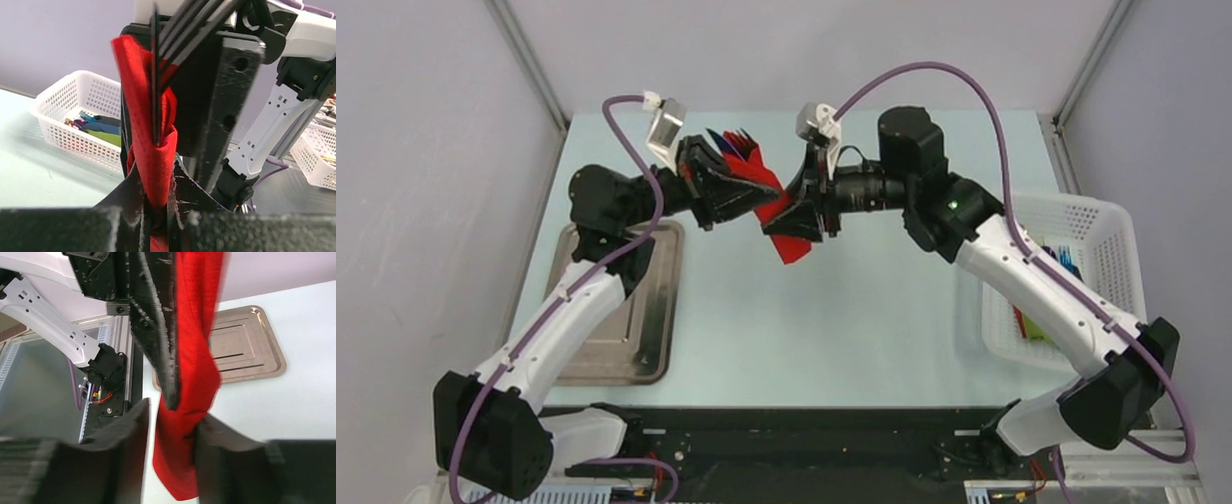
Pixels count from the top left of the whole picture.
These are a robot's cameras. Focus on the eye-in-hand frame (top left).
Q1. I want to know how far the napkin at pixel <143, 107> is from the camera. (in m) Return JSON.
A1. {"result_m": 0.087}

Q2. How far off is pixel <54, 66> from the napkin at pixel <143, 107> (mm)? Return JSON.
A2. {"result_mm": 834}

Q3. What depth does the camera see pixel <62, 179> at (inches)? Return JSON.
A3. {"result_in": 24.2}

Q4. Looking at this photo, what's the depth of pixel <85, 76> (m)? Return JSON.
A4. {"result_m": 0.800}

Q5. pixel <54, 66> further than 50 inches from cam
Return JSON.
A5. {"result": false}

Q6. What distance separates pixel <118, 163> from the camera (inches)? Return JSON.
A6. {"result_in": 25.1}

